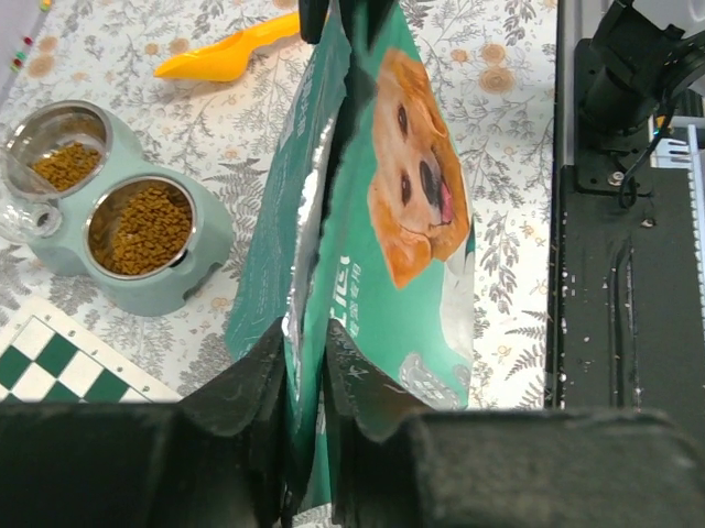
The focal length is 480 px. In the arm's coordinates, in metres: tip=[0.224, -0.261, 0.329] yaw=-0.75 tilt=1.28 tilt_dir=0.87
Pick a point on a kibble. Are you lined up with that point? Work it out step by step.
Kibble: at (154, 224)
Spot straight below the gripper: (307, 328)
Gap right in the picture ≈ -0.214 m
Gap up in the picture ≈ 0.201 m
Picture right, in the arm's axes = (cos(yaw), sin(yaw)) = (cos(-0.75), sin(-0.75)) = (0.732, -0.682)
Picture up, in the arm's axes = (-sin(yaw), cos(yaw)) = (0.682, 0.732)
Move = gap right × picture right + gap up × picture up = -0.214 × (0.732, -0.682) + 0.201 × (0.682, 0.732) = (-0.020, 0.293) m
New position = tip + move = (0.224, -0.261) + (-0.020, 0.293) = (0.204, 0.032) m
Distance to move = √((-0.020)² + 0.293²) = 0.294 m
Lined up (within 0.02 m)? 0.294 ≥ 0.02, so no
